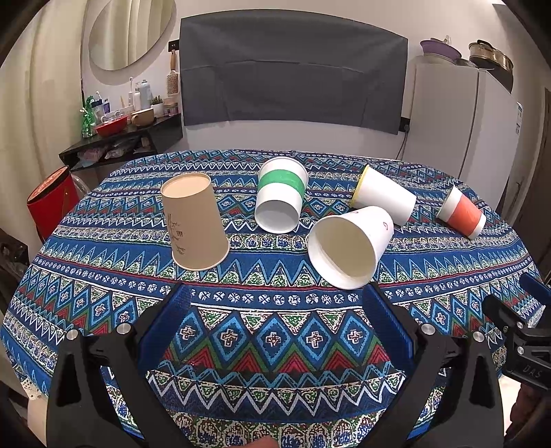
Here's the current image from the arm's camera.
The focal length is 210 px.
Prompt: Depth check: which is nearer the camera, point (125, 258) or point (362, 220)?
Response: Point (362, 220).

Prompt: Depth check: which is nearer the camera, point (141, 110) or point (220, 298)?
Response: Point (220, 298).

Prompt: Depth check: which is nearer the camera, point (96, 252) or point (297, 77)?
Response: Point (96, 252).

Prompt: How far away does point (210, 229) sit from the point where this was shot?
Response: Approximately 200mm.

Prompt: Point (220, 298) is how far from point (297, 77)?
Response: Approximately 995mm.

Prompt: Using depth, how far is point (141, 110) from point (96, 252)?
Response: Approximately 964mm.

